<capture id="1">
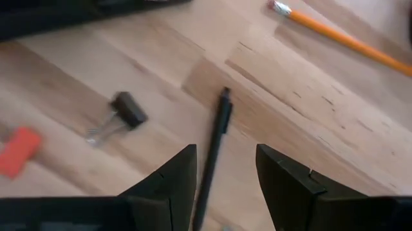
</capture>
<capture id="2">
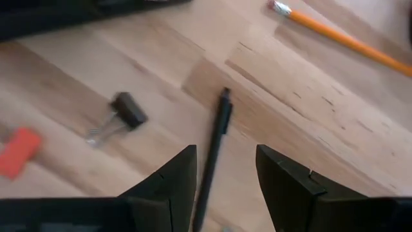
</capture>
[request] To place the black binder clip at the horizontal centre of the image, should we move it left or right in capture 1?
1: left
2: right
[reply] 2
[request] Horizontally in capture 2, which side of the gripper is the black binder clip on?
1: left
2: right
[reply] 1
